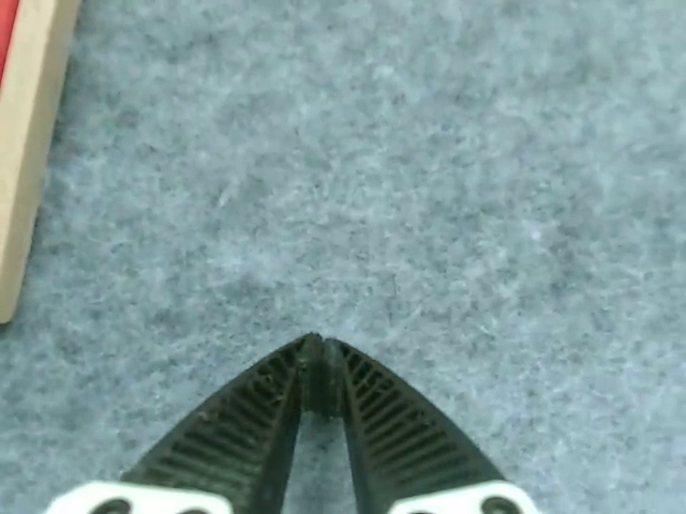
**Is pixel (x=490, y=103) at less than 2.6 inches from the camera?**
no

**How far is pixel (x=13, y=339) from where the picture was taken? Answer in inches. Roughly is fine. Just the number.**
5

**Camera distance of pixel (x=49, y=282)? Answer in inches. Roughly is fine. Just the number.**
5

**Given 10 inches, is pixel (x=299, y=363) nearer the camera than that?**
yes

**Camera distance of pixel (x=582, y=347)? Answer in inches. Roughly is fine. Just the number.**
5

